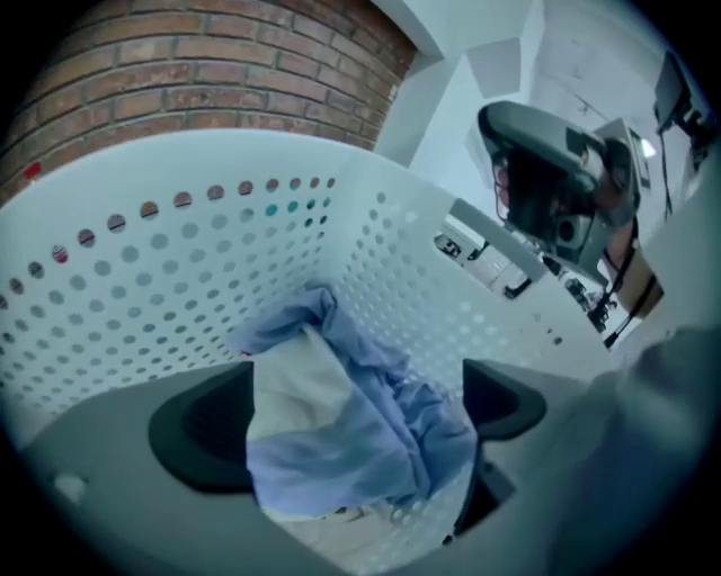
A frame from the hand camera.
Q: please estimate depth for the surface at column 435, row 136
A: approximately 20.8 in
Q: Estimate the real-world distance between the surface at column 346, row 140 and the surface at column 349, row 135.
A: approximately 0.9 in
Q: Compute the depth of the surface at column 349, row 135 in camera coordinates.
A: approximately 20.1 in
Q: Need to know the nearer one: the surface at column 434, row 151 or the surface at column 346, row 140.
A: the surface at column 346, row 140
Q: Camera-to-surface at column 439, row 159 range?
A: approximately 26.3 in
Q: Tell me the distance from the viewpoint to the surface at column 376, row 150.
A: approximately 24.7 in
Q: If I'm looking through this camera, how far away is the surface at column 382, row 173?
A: approximately 4.8 in
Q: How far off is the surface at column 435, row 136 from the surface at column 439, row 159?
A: approximately 6.3 in
